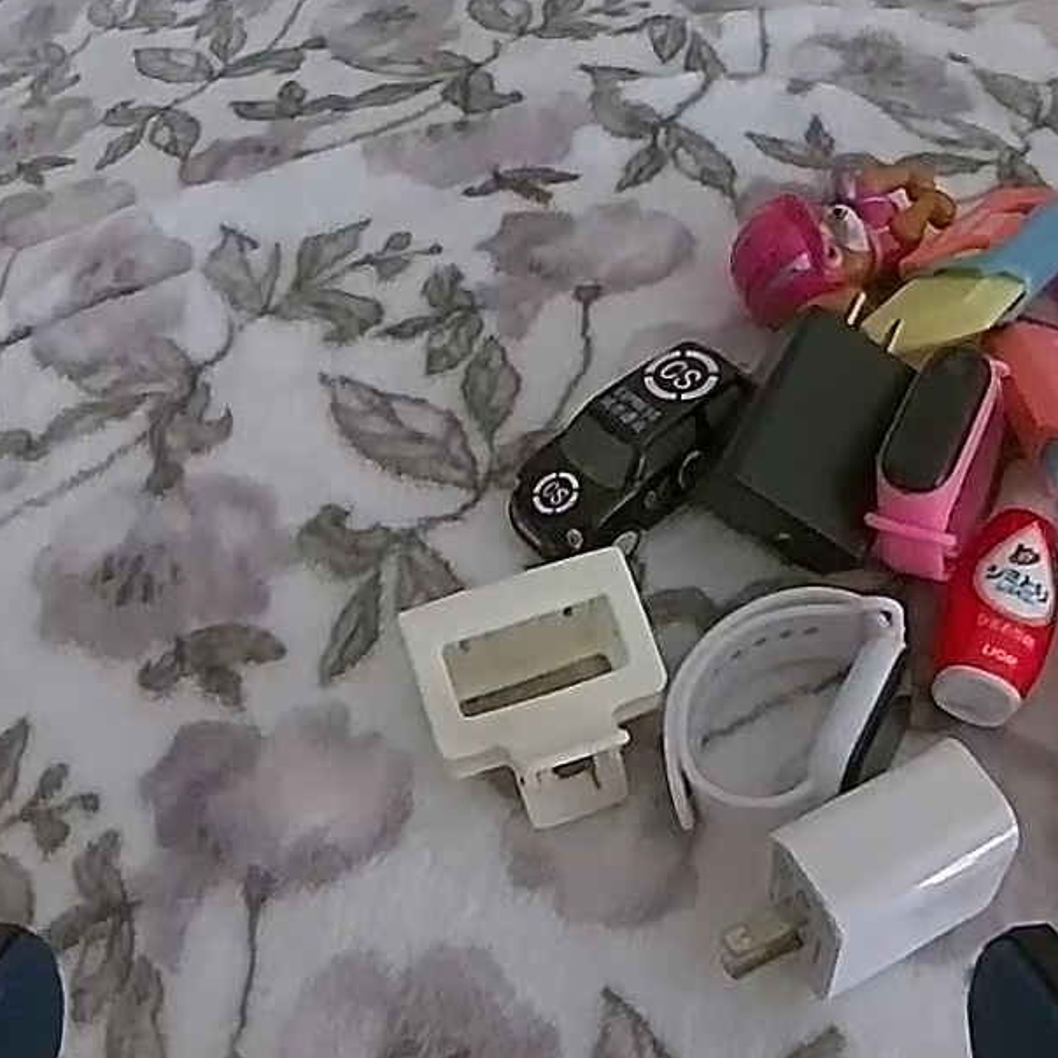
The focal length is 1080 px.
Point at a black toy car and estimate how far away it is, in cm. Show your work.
Position in the image: (631, 458)
Opposite edges: (533, 552), (725, 360)
Apparent span = √((725 - 533)² + (552 - 360)²) = 272 px
Physical span ≈ 6.9 cm
Distance = focal length × physical span / apparent span = 1080 × 6.9 / 272 = 27.4 cm
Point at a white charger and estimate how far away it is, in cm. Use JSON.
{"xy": [892, 866], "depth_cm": 18.4}
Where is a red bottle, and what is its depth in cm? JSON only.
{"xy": [997, 615], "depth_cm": 23.0}
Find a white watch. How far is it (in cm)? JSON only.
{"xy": [783, 719], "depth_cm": 24.4}
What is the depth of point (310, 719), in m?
0.254
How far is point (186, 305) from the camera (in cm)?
32.9
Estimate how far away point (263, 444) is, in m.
0.298
